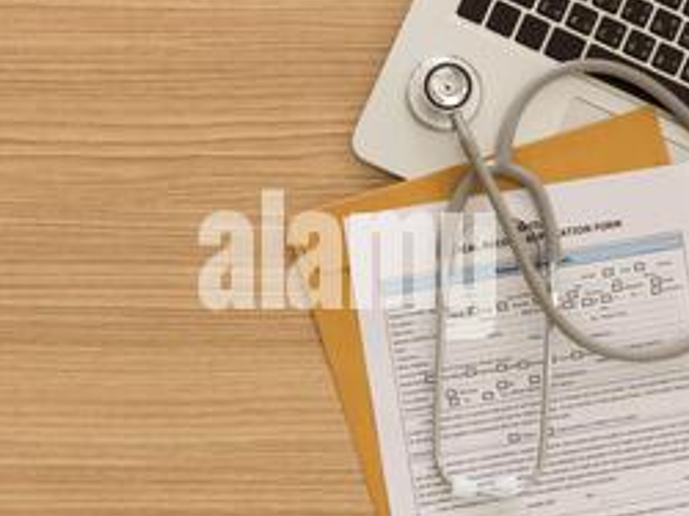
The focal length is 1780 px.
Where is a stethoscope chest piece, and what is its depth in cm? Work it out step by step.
Pixel: (445, 92)
Edges: (414, 114), (475, 70)
Apparent span = √((475 − 414)² + (114 − 70)²) = 75 px
Real span ≈ 4.4 cm
Depth = focal length × real span / apparent span = 1780 × 4.4 / 75 = 104.4 cm
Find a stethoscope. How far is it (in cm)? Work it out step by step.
Pixel: (453, 114)
Edges: (536, 81), (536, 478)
Apparent span = 478 − 81 = 397 px
Real span ≈ 23.5 cm
Depth = focal length × real span / apparent span = 1780 × 23.5 / 397 = 105.4 cm
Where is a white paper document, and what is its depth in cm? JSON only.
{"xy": [607, 453], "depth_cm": 105.8}
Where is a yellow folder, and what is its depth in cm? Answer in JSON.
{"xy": [547, 166], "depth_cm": 106.8}
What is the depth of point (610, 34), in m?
1.069
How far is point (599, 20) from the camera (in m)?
1.069
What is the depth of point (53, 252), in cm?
105.9
